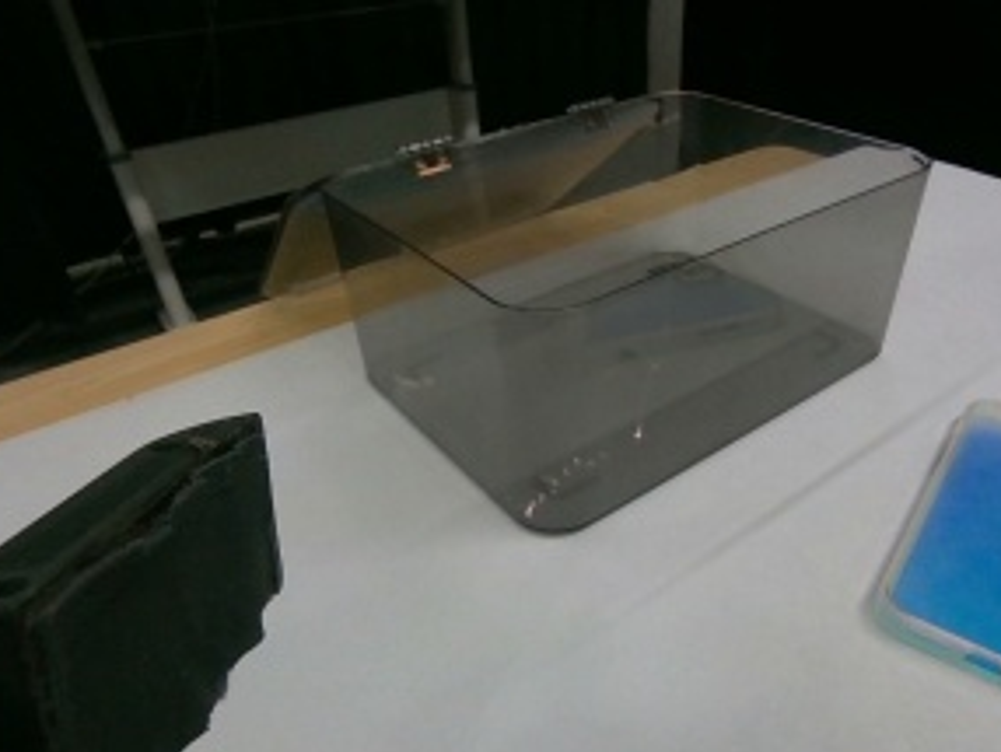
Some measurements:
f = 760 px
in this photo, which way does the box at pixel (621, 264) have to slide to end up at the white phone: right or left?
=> right
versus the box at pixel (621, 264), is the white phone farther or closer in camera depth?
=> closer
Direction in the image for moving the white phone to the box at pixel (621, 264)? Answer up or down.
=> up
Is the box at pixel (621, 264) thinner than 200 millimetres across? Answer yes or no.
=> no
